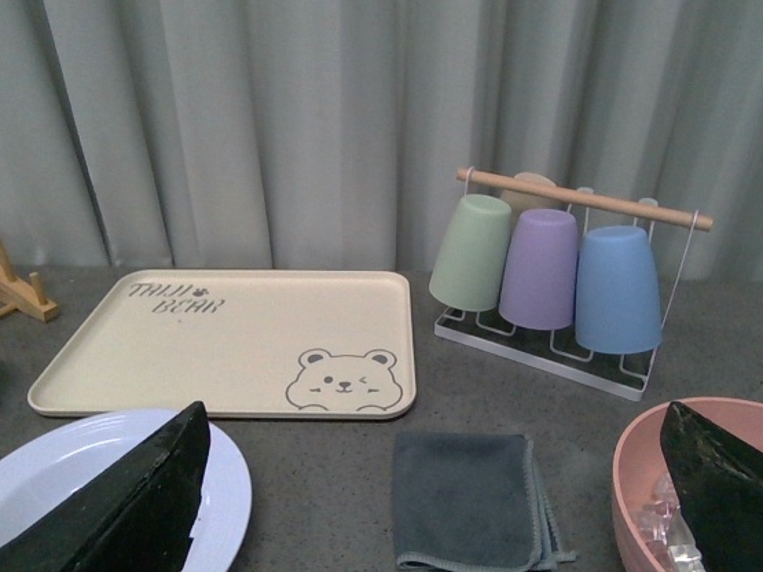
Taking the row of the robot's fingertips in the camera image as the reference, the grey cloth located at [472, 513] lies below it.
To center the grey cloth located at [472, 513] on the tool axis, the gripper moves 62 mm to the right and 290 mm down.
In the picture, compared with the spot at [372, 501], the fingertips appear higher.
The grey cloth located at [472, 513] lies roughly 360 mm from the fingertips.
